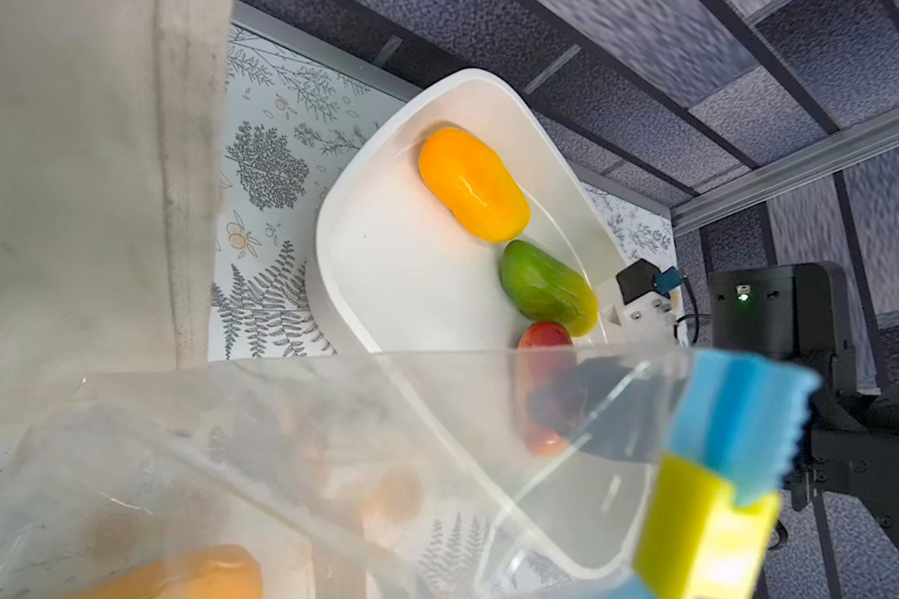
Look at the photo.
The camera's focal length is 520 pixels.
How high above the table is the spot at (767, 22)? 21.7 centimeters
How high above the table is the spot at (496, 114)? 6.9 centimeters
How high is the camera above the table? 34.5 centimeters
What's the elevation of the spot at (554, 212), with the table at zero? 5.3 centimeters
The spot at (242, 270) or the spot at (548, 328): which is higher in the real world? The spot at (548, 328)
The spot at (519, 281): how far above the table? 3.5 centimeters
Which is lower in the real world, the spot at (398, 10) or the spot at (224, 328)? The spot at (224, 328)
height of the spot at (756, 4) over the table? 21.9 centimeters
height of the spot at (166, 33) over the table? 24.4 centimeters
